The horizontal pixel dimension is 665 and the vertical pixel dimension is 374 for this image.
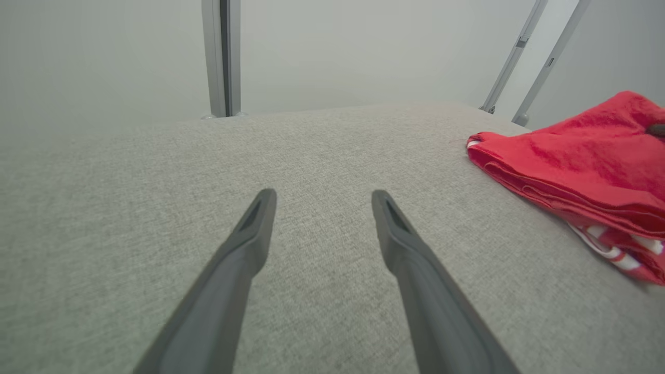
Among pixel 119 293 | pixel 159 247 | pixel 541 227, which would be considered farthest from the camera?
pixel 541 227

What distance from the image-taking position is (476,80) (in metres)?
0.980

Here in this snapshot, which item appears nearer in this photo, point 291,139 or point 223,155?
point 223,155

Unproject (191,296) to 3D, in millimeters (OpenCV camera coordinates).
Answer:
(-34, 29, 62)

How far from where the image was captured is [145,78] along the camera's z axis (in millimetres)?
442

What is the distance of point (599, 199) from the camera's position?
6.67 inches

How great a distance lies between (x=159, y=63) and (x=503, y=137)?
54.2 cm

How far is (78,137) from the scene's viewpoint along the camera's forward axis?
209mm

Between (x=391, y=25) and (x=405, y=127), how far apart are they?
0.491m

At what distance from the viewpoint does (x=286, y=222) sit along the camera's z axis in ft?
0.491

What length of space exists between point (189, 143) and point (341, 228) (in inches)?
5.99

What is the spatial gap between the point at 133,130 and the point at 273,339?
0.236 metres

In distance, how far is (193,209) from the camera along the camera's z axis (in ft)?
0.482

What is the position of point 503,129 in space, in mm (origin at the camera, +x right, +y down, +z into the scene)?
(251, -74, 367)

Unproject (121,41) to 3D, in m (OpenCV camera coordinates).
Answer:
(-0.341, -0.224, 0.395)

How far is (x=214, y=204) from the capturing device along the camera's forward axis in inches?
6.02

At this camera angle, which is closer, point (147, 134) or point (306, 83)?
point (147, 134)

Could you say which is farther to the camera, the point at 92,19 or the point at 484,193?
the point at 92,19

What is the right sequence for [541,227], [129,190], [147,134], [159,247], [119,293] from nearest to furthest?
1. [119,293]
2. [159,247]
3. [129,190]
4. [541,227]
5. [147,134]

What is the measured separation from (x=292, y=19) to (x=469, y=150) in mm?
465

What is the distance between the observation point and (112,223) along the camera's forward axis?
131 millimetres

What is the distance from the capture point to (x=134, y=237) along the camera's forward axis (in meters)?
0.126

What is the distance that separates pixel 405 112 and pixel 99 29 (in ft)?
1.590
